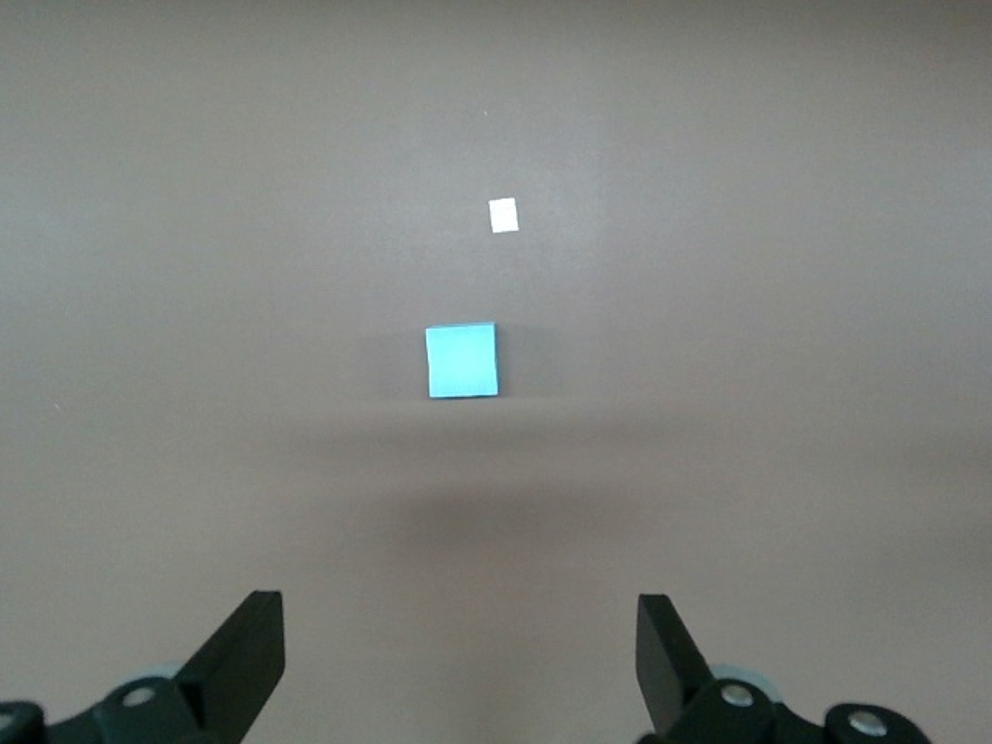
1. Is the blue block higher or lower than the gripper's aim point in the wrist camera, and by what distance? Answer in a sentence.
The gripper's vertical error to the blue block, expressed in its own frame, is 0.055 m up.
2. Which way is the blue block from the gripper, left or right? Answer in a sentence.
The side of the gripper that the blue block is on is the left.
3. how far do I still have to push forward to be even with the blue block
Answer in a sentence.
Measured along the approach axis, the fingertips are short of the blue block by 0.378 m.
